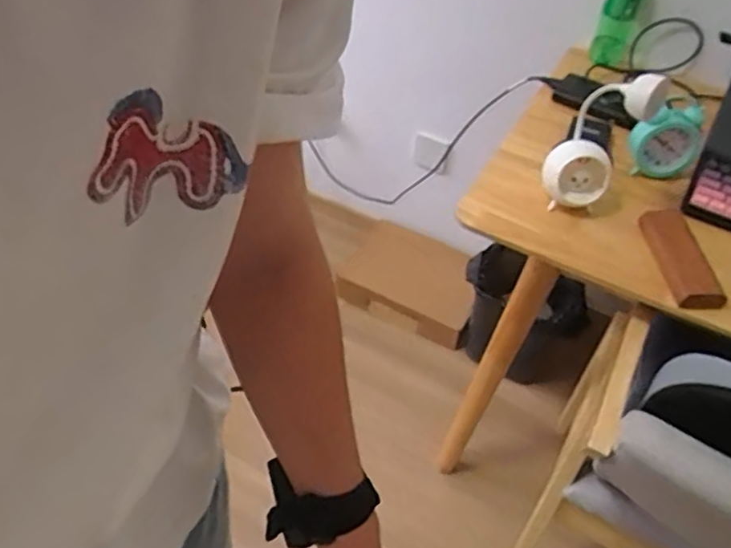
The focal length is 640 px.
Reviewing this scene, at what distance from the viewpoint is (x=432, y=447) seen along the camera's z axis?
1.526m

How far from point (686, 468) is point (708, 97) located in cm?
74.4

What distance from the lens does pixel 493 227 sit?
904 mm

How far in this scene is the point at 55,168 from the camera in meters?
0.203

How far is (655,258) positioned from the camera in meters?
0.894

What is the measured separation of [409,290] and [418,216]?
0.208m

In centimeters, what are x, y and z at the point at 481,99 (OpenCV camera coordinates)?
(27.1, -40.6, 147.3)

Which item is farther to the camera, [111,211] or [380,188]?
[380,188]

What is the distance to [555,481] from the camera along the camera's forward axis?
1022 mm

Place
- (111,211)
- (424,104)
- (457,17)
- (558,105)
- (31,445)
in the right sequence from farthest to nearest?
(424,104)
(457,17)
(558,105)
(31,445)
(111,211)

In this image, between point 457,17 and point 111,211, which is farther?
point 457,17

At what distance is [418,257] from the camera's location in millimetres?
1792

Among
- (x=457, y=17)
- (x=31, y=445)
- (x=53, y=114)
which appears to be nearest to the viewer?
(x=53, y=114)

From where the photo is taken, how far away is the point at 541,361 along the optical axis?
1.518 meters

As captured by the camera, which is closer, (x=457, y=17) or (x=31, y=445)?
(x=31, y=445)

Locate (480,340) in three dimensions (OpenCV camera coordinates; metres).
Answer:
(0.287, 0.165, 1.600)

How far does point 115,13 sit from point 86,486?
233 millimetres

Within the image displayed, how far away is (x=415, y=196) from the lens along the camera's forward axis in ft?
5.613

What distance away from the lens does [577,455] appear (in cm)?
99.5

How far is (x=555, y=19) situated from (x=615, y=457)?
0.873m

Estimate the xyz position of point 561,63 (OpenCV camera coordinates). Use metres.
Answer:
(0.400, -0.429, 1.290)

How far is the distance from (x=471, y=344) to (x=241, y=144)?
142.2 centimetres

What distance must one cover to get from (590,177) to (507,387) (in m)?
0.862
